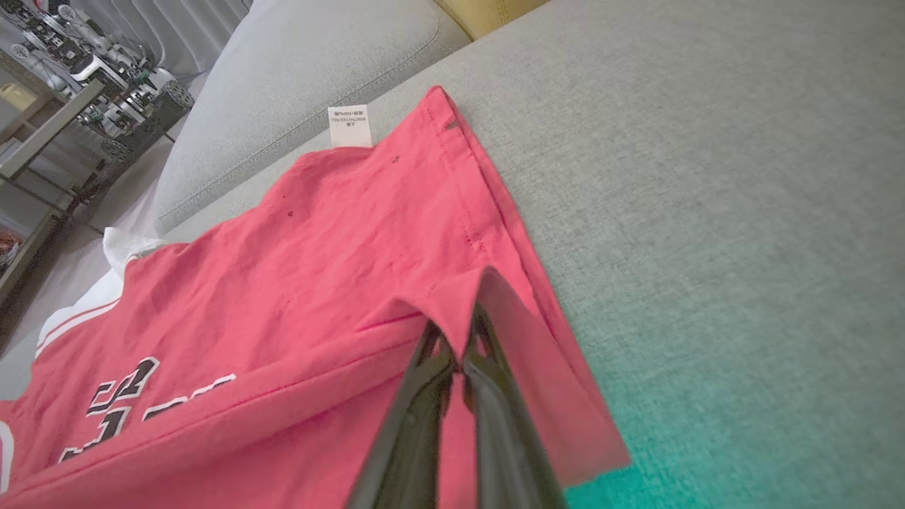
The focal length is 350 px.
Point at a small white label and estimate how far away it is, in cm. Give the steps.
Location: (351, 126)
Edges: (329, 128), (369, 125)
Apparent size = √((369 - 329)² + (128 - 125)²) = 40 px
Actual size ≈ 2.5 cm
Distance = focal length · actual size / apparent size = 350 · 2.5 / 40 = 21.9 cm
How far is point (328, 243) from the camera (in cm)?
18.1
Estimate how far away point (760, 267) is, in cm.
10.9
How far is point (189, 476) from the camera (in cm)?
12.7
